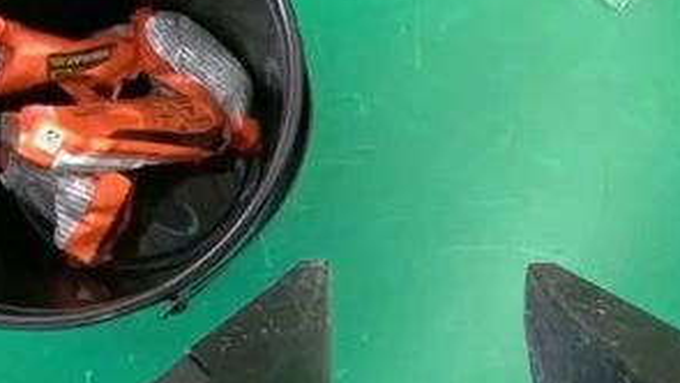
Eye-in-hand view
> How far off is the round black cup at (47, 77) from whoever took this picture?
Approximately 28.7 centimeters
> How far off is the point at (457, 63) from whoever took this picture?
Approximately 34.1 centimeters
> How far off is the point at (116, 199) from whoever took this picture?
Approximately 27.7 centimeters
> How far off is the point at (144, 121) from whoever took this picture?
Approximately 28.3 centimeters
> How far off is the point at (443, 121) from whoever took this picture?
Approximately 33.7 centimeters
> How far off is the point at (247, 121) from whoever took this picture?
Approximately 30.2 centimeters
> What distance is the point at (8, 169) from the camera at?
Approximately 30.8 centimeters
